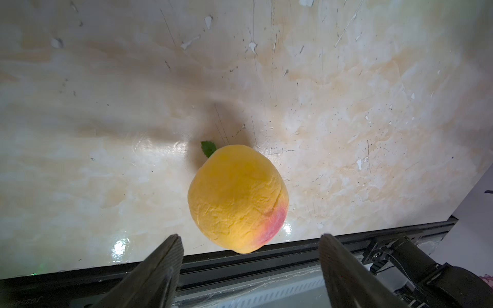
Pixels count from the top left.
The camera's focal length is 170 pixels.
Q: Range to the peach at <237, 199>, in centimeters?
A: 10.6
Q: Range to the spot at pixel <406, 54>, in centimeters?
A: 19.3
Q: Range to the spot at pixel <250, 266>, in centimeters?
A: 25.4
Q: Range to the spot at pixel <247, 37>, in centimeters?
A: 13.3
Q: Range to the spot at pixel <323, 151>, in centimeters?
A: 21.0
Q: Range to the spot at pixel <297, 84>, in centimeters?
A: 16.3
